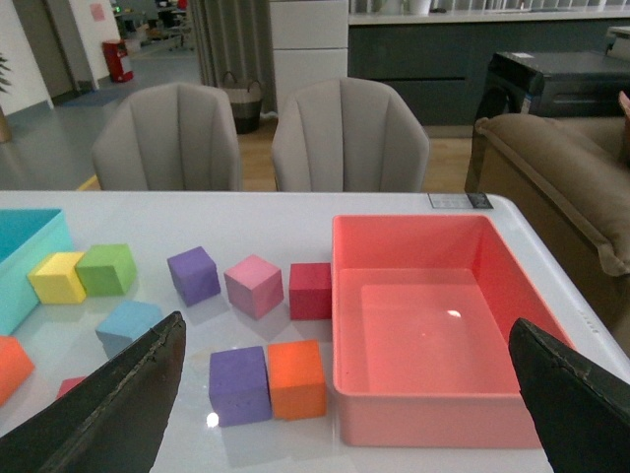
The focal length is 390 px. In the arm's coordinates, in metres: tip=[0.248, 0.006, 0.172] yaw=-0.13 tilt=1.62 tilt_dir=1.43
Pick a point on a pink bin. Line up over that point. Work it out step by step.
Pink bin: at (433, 425)
Where the gripper would land: below the picture
Offset right in the picture ≈ 0.101 m
Offset up in the picture ≈ 0.182 m
Picture right, in the arm's axes = (cos(yaw), sin(yaw)) = (cos(-0.13), sin(-0.13)) = (0.992, -0.130)
Picture up, in the arm's axes = (-sin(yaw), cos(yaw)) = (0.130, 0.992)
Move = offset right · picture right + offset up · picture up = 0.101 · (0.992, -0.130) + 0.182 · (0.130, 0.992) = (0.124, 0.167) m
Target = tip + move = (0.248, 0.006) + (0.124, 0.167) = (0.372, 0.173) m
Length of the move = √(0.124² + 0.167²) = 0.208 m
Lined up before moving (within 0.02 m)? 0.208 ≥ 0.02, so no
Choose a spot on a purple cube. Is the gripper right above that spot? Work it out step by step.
Purple cube: at (238, 385)
Where the gripper would land: below the picture
Offset right in the picture ≈ -0.098 m
Offset up in the picture ≈ 0.223 m
Picture right, in the arm's axes = (cos(yaw), sin(yaw)) = (cos(-0.13), sin(-0.13)) = (0.992, -0.130)
Picture up, in the arm's axes = (-sin(yaw), cos(yaw)) = (0.130, 0.992)
Move = offset right · picture right + offset up · picture up = -0.098 · (0.992, -0.130) + 0.223 · (0.130, 0.992) = (-0.068, 0.234) m
Target = tip + move = (0.248, 0.006) + (-0.068, 0.234) = (0.180, 0.240) m
Length of the move = √((-0.068)² + 0.234²) = 0.244 m
Lined up (within 0.02 m)? 0.244 ≥ 0.02, so no
